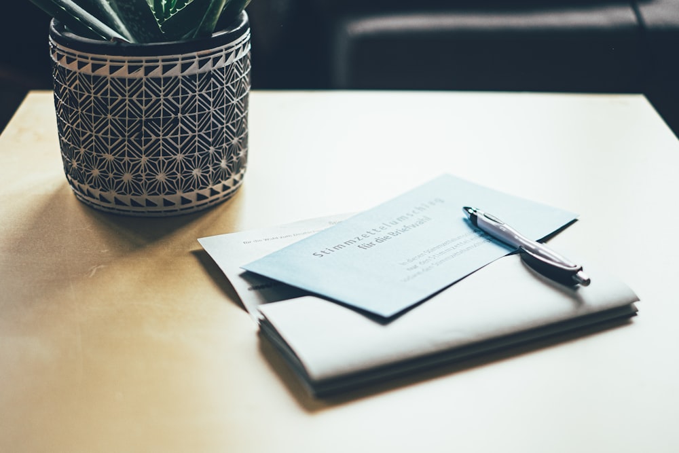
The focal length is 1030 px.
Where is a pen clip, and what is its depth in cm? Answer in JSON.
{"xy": [554, 269], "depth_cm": 68.0}
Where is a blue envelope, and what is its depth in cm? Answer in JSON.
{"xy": [405, 245], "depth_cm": 72.6}
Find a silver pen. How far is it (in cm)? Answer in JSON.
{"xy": [530, 250], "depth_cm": 70.5}
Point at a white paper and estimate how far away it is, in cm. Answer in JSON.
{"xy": [257, 249], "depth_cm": 72.8}
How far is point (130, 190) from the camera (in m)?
0.758
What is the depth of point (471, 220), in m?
0.755
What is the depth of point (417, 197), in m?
0.804
